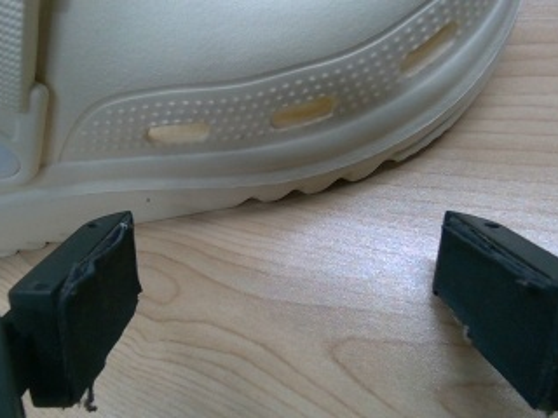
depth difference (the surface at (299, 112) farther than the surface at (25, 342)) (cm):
5
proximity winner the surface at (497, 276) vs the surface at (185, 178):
surface at (497, 276)
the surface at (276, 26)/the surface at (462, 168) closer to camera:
surface at (276, 26)
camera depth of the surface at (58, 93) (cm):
9
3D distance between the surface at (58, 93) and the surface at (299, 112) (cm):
6
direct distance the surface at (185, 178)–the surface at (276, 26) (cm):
5
